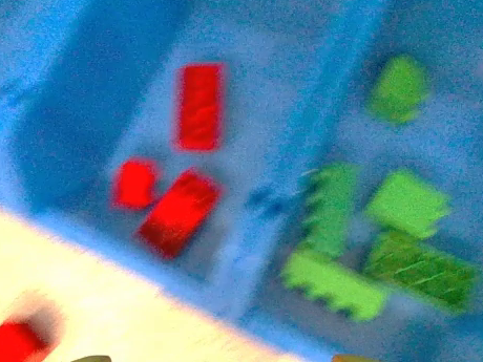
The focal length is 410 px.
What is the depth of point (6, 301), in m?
0.320
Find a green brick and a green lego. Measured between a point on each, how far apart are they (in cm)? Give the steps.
Green brick: at (403, 261), depth ≈ 26.9 cm
Green lego: at (405, 204), depth ≈ 26.7 cm
Gap across the image ≈ 3.8 cm
Depth gap = 26.9 − 26.7 = 0.2 cm
Straight-line distance = √(gap across the image² + depth gap²) = √(3.8² + 0.2²) = 3.8 cm
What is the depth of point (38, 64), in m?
0.228
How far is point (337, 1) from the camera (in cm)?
26.7
